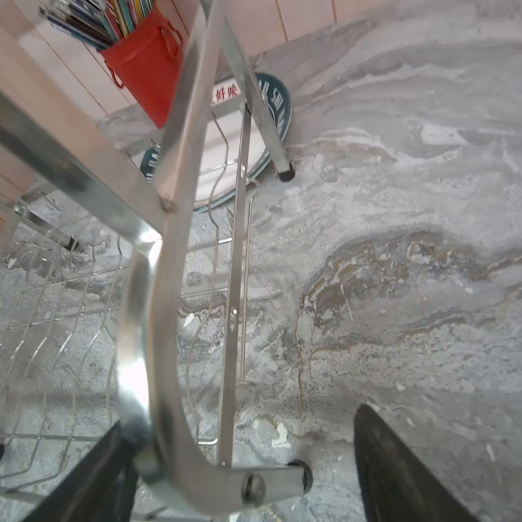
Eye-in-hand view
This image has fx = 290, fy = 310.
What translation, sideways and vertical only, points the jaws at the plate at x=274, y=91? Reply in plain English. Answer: The horizontal and vertical correction to target the plate at x=274, y=91 is 1.4in to the right and 3.7in up.
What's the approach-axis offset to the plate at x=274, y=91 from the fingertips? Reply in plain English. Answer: Only counting the approach direction, the plate at x=274, y=91 is forward of the fingertip plane by 12.1in.
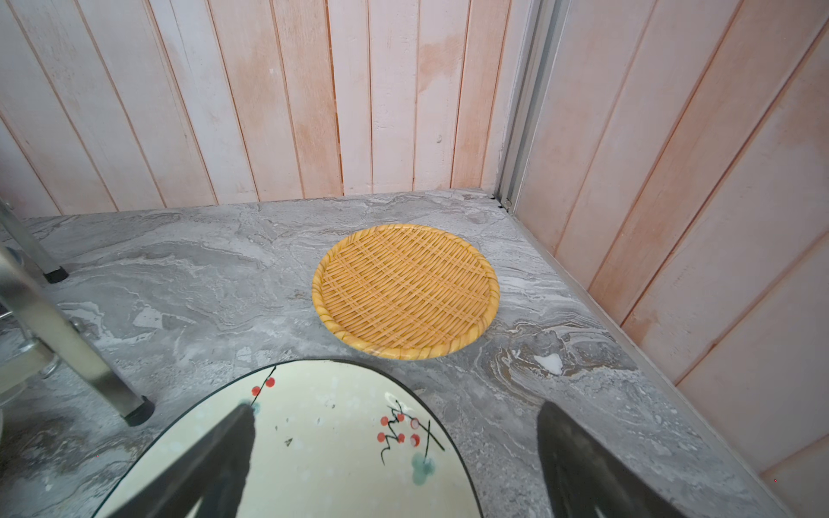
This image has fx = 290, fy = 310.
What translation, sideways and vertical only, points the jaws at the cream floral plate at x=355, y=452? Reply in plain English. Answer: The horizontal and vertical correction to target the cream floral plate at x=355, y=452 is 0.9in to the left and 3.7in down.
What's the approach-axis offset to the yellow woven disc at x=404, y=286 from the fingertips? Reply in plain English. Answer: Only counting the approach direction, the yellow woven disc at x=404, y=286 is forward of the fingertip plane by 7.3in.
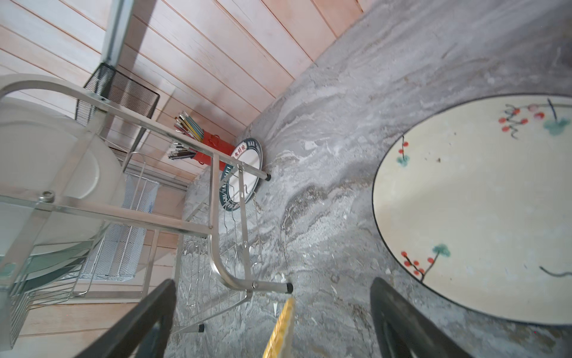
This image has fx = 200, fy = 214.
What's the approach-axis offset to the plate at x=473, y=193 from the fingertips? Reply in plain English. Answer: Only counting the approach direction, the plate at x=473, y=193 is forward of the fingertip plane by 4.5in.
